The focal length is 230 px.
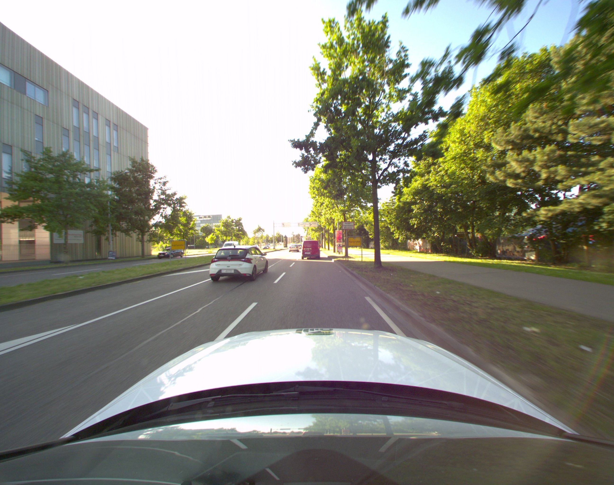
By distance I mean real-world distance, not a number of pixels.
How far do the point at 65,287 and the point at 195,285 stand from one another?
12.5 ft

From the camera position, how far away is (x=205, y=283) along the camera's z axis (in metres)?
8.56

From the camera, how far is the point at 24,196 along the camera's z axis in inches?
745

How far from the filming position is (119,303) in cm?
591

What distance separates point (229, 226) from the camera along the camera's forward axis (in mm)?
61483

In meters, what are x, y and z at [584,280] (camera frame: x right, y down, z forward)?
(7.92, 1.12, 6.66)

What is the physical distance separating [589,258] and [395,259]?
15.8m

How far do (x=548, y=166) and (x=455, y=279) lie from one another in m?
9.13

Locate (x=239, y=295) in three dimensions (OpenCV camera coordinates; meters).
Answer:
(-2.09, 1.57, 6.70)

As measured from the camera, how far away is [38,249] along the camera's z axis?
26.1 m

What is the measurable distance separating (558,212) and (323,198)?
15782mm

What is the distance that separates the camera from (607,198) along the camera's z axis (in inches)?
345

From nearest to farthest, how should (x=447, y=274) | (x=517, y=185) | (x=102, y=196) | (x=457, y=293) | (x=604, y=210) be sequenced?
1. (x=457, y=293)
2. (x=447, y=274)
3. (x=604, y=210)
4. (x=517, y=185)
5. (x=102, y=196)

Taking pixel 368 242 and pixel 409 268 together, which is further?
pixel 368 242

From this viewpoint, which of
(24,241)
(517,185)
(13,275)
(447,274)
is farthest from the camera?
(24,241)

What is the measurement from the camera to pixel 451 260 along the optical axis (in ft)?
42.4

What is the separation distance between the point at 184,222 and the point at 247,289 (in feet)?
110

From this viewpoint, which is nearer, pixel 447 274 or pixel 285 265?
pixel 447 274

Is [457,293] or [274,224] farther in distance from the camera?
[274,224]

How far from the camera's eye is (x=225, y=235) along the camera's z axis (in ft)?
198

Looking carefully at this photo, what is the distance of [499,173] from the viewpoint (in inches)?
494

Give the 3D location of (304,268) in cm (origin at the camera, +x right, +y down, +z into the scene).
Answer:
(-37, 158, 1333)

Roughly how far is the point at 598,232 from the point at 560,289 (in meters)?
11.0
